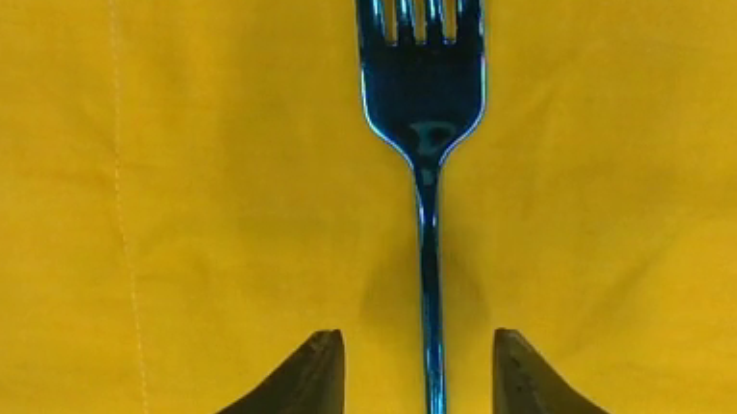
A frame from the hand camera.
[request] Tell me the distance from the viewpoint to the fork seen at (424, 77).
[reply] 5.6 inches
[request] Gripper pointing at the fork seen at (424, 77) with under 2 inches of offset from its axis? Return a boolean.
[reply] True
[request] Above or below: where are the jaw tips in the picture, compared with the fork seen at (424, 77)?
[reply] Below
